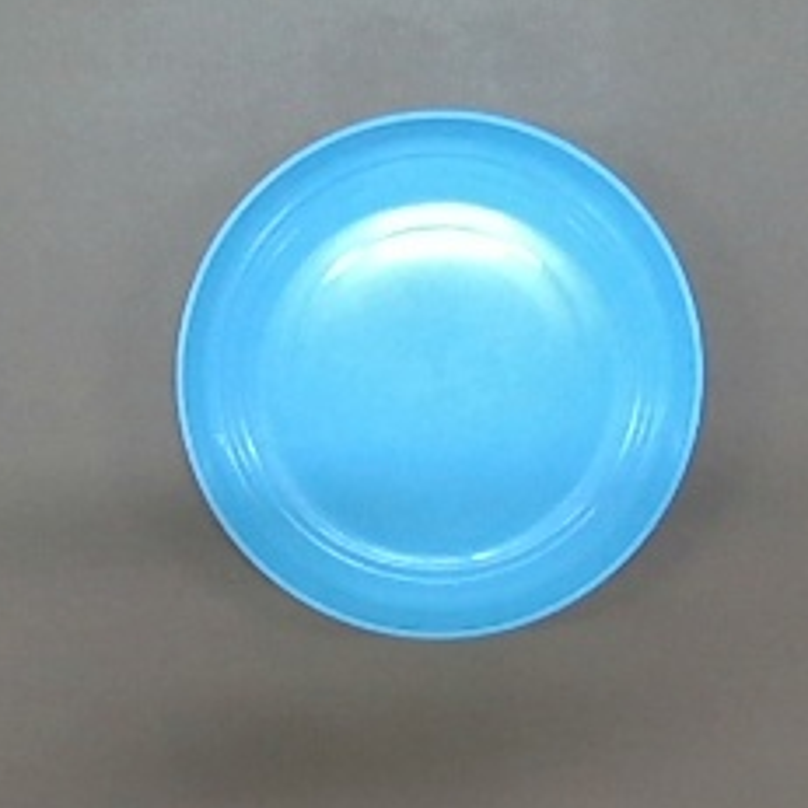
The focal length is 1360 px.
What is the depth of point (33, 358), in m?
0.526
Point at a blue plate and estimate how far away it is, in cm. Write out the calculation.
Pixel: (442, 341)
Edge pixels: (180, 374), (701, 374)
Apparent size = 701 − 180 = 521 px
Real size ≈ 19.6 cm
Distance from the camera = focal length × real size / apparent size = 1360 × 19.6 / 521 = 51.2 cm
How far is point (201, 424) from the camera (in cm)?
51.6
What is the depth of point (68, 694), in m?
0.561
